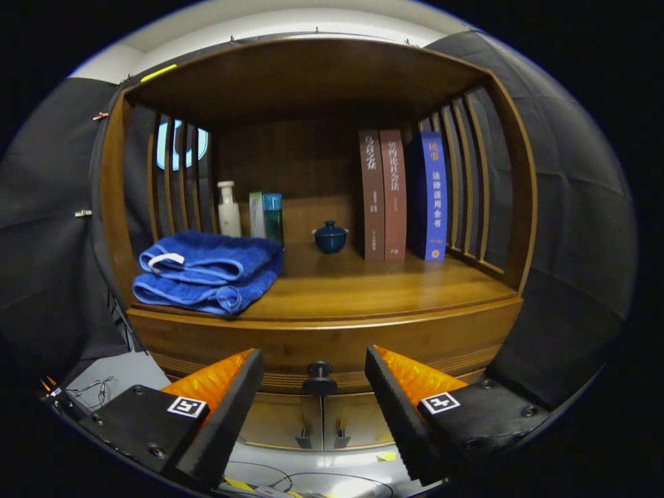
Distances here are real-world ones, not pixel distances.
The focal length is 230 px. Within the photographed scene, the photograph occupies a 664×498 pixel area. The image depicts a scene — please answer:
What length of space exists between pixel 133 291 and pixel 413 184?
20.04 inches

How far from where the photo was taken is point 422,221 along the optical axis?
1.279 ft

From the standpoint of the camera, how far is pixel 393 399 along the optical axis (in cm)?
7.6

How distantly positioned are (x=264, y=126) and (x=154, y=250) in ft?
1.434

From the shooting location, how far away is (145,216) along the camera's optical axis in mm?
770

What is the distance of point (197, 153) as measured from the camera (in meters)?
0.392

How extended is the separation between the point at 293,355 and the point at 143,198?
1055 mm

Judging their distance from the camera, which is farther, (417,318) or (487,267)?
(487,267)

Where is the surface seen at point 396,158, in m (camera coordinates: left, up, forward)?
(-0.115, 0.180, 0.355)

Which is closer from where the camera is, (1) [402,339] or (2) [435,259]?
(1) [402,339]

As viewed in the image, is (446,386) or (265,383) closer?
(446,386)

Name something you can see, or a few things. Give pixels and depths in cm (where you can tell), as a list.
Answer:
- white bottle (227, 208): 41.3 cm
- folded blue towel (207, 271): 23.6 cm
- small blue lidded cup (330, 238): 43.1 cm
- countertop (377, 288): 28.6 cm
- small dark round knob (320, 374)

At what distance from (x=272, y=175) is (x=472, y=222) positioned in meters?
0.456

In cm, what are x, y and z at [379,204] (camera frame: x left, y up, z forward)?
(-8.2, 8.8, 37.8)

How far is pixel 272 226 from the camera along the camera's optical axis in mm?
435

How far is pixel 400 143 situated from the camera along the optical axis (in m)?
0.347

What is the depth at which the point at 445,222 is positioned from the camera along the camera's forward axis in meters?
0.369

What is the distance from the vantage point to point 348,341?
21.2 centimetres
